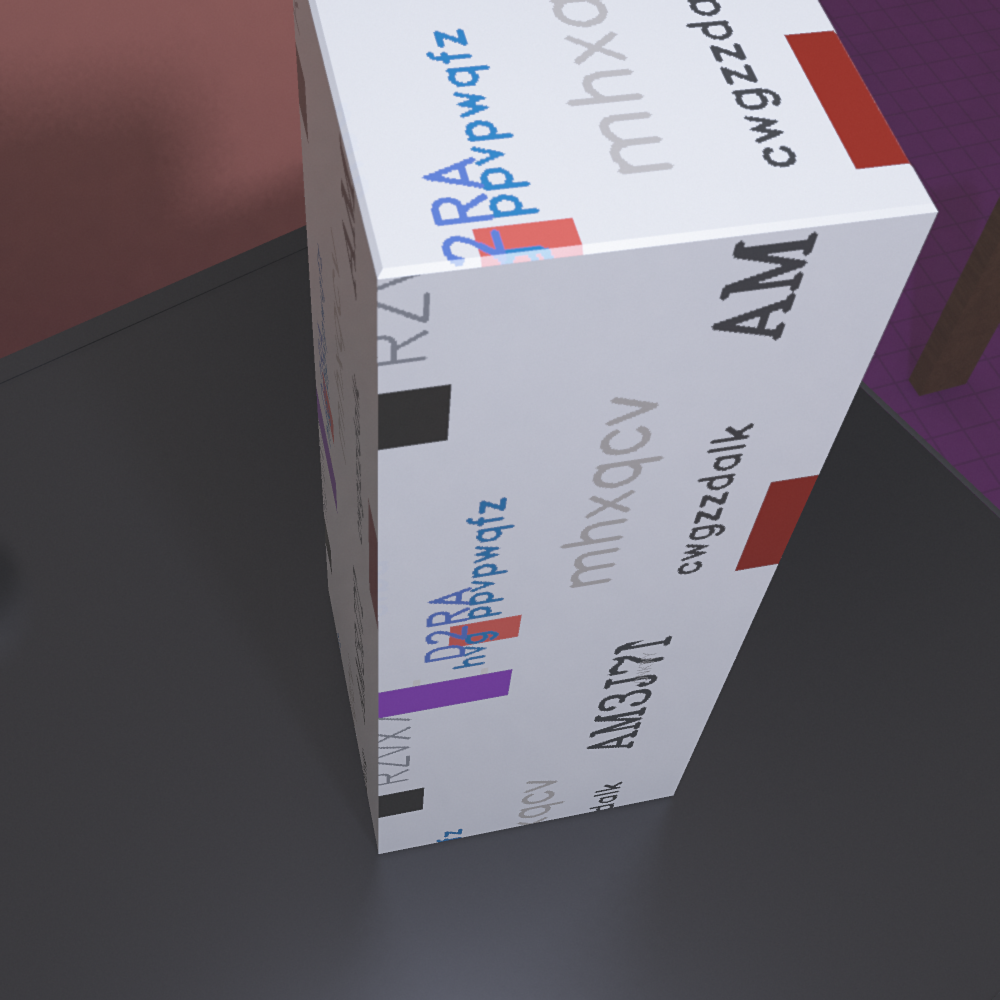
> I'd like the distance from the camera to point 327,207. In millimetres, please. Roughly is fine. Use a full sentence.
In camera coordinates, point 327,207 has a depth of 205 millimeters.
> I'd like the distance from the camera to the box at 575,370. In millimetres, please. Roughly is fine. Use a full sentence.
In camera coordinates, the box at 575,370 has a depth of 182 millimeters.
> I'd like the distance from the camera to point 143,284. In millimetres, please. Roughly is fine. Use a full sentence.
In camera coordinates, point 143,284 has a depth of 780 millimeters.
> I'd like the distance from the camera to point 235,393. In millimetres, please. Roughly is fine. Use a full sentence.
In camera coordinates, point 235,393 has a depth of 388 millimeters.
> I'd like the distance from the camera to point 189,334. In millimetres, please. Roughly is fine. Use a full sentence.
In camera coordinates, point 189,334 has a depth of 399 millimeters.
